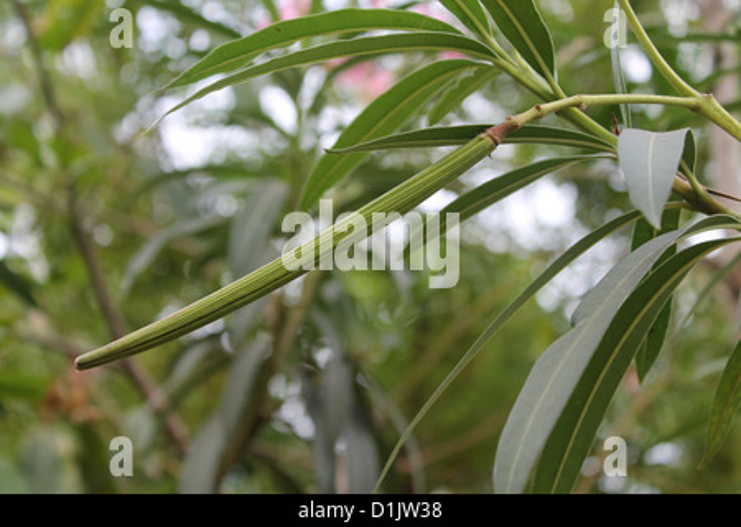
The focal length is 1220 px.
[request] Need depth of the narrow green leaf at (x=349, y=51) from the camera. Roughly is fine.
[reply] It's 17 in away.
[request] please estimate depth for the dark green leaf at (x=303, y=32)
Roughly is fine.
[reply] Maybe 17 in.
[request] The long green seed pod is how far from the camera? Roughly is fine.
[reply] It's 14 in away.
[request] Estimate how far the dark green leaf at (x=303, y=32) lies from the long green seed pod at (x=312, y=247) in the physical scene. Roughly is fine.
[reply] Best guess: 4 in.
